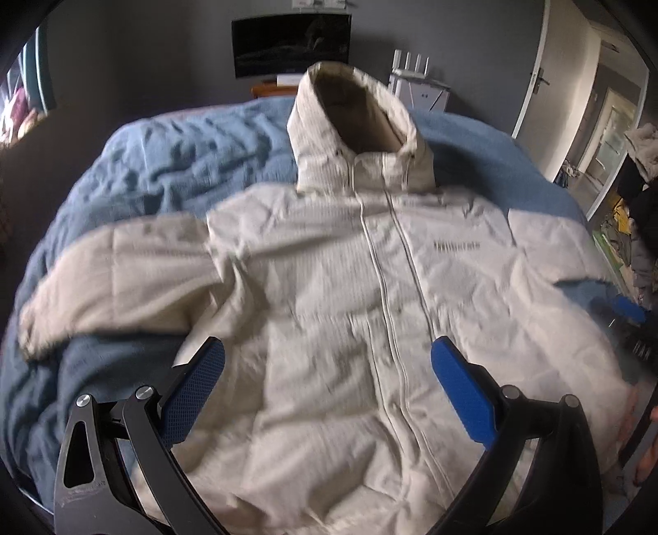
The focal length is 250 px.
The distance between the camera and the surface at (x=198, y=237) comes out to 0.341 m.
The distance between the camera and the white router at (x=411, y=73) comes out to 1.196 m.
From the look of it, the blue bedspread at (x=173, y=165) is 0.473 m from the camera.
